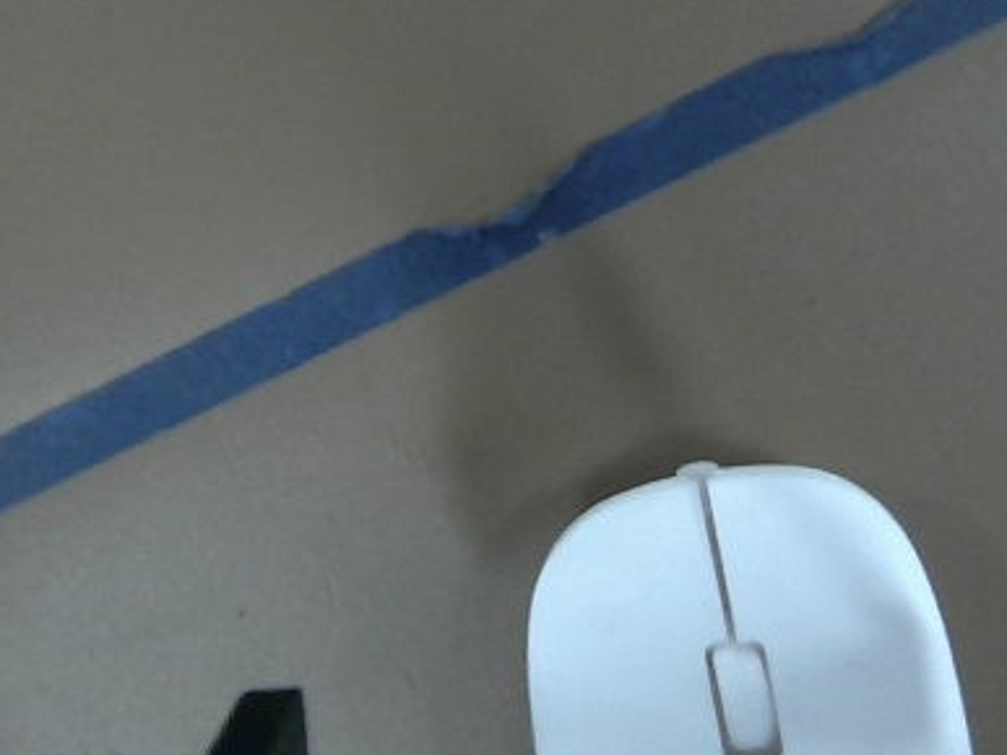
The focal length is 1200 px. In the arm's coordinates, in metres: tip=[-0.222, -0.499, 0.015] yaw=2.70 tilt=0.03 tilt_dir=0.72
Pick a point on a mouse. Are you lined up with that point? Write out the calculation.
Mouse: at (758, 714)
Spot straight below the gripper: (669, 717)
Error right in the image ≈ 0.011 m
Error up in the image ≈ 0.002 m
Image right, in the arm's axes = (cos(yaw), sin(yaw)) = (cos(2.70), sin(2.70)) = (-0.904, 0.427)
Image up, in the arm's axes = (-sin(yaw), cos(yaw)) = (-0.427, -0.904)
Move = error right × image right + error up × image up = 0.011 × (-0.904, 0.427) + 0.002 × (-0.427, -0.904) = (-0.011, 0.003) m
Goal = tip + move = (-0.222, -0.499) + (-0.011, 0.003) = (-0.233, -0.496) m
Distance to move = √((-0.011)² + 0.003²) = 0.011 m
Lined up (within 0.02 m)? 0.011 < 0.02, so yes
